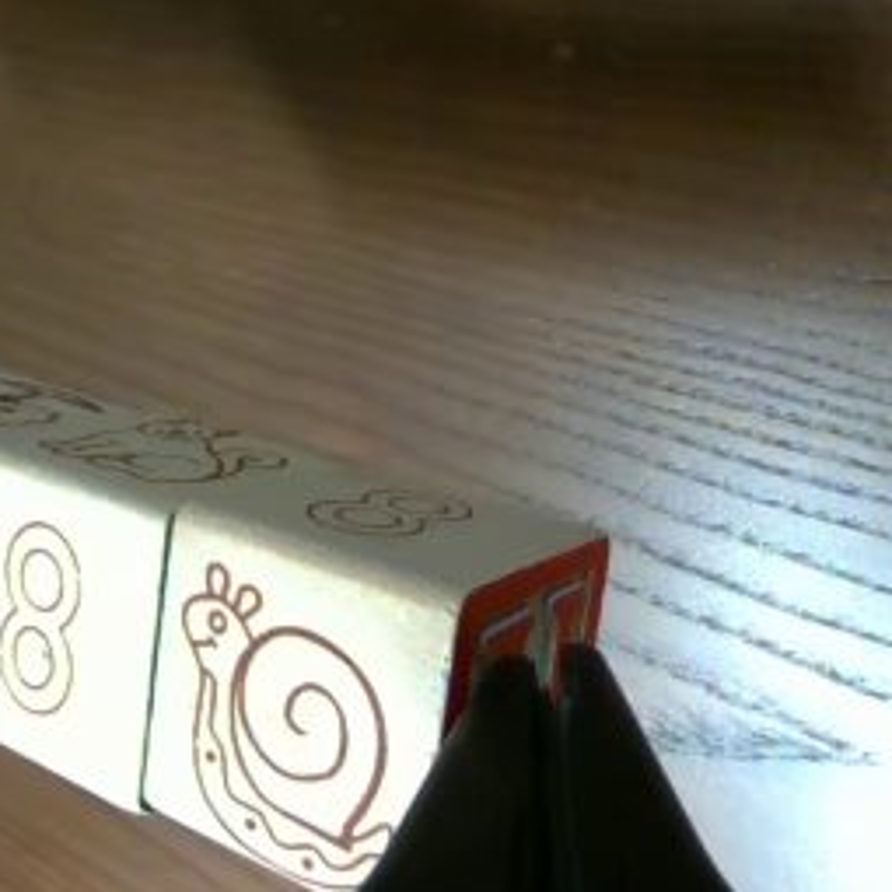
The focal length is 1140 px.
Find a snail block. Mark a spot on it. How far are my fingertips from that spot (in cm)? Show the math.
Where the fingertips would meet: pixel (515, 744), depth ≈ 9.5 cm
Snail block: pixel (166, 596), depth ≈ 11.0 cm
Forward = object depth - fingertip depth = 11.0 - 9.5 = 1.5 cm
Right of the fingertips ≈ -3.4 cm
Down from the fingertips ≈ -0.9 cm
Total distance = sqrt(forward^2 + right^2 + down^2) = sqrt(1.5^2 + (-3.4)^2 + (-0.9)^2) = 3.8 cm
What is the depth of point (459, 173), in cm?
20.9
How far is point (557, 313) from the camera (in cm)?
20.4
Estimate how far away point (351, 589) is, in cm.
10.0
